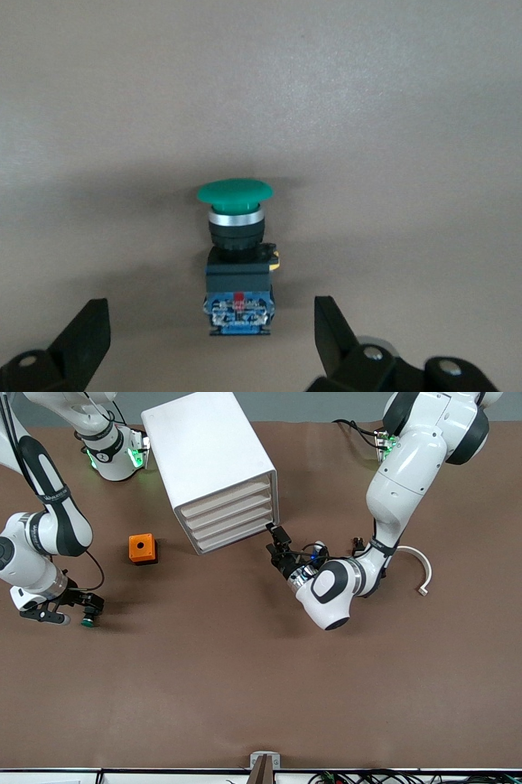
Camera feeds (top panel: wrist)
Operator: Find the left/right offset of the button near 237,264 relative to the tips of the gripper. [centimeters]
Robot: Right by 1.2 cm
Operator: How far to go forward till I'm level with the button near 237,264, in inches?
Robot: Approx. 0.7 in
